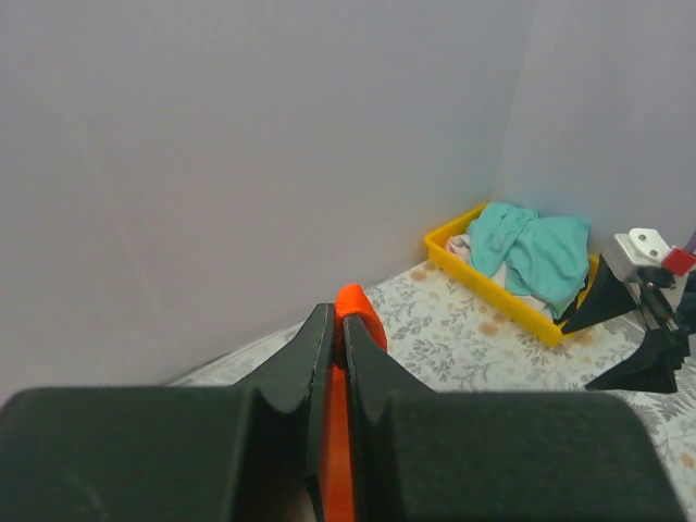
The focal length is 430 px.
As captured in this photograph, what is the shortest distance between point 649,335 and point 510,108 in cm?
68.8

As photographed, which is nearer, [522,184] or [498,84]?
[498,84]

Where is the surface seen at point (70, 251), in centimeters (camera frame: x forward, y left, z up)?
(57.9, 36.9, 1.8)

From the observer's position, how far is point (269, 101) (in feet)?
2.040

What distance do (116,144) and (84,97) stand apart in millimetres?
64

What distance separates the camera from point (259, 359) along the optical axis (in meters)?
0.843

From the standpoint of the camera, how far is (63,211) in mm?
547

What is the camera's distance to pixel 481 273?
3.031 feet

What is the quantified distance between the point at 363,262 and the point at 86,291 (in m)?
0.538

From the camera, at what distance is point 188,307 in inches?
29.42

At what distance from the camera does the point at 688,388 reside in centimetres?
74.9

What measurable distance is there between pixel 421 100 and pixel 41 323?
71.8 cm

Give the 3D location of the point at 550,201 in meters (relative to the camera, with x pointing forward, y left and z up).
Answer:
(0.957, -0.477, 0.143)

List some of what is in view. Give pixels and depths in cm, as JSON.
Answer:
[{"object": "orange cloth", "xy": [360, 309], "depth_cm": 13.9}, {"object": "yellow bin", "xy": [510, 307], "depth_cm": 86.4}, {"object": "teal-green shirt", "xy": [533, 251], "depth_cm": 88.1}]

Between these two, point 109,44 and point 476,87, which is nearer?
point 109,44

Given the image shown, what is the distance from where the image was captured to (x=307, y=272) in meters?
0.866

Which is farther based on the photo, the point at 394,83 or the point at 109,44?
the point at 394,83

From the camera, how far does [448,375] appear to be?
790 mm
